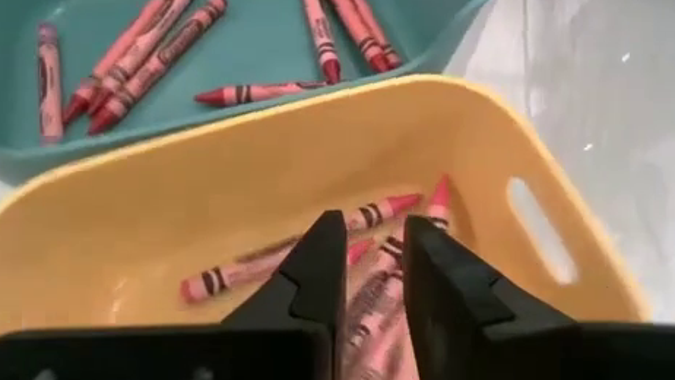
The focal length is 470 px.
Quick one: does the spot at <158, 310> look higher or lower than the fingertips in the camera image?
lower
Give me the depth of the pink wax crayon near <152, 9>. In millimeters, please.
224 millimeters
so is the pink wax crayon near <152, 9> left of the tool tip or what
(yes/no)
yes
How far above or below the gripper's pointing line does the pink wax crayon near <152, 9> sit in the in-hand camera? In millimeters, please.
up 42 millimeters
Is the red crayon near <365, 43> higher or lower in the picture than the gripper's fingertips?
higher
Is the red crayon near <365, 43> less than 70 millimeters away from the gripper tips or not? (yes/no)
no
